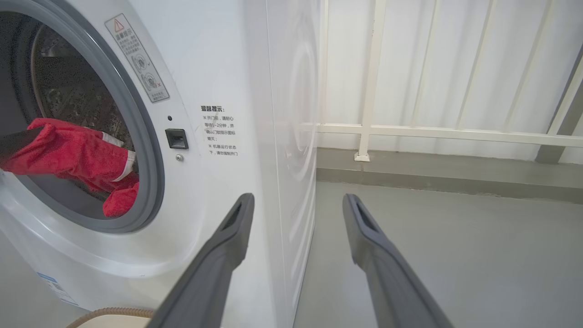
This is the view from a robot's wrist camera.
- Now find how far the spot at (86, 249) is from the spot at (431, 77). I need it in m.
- It's about 1.331m.
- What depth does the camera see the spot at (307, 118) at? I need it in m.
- I'd say 0.464m.
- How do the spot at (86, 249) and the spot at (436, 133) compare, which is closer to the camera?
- The spot at (86, 249) is closer.
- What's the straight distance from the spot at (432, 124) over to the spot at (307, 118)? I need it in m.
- Around 0.918m, point to point.
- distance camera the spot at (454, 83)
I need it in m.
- Depth: 0.988m.
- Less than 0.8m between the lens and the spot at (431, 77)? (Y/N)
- N
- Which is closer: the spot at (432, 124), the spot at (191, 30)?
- The spot at (191, 30).
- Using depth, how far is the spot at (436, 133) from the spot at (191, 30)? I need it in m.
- roughly 1.162m
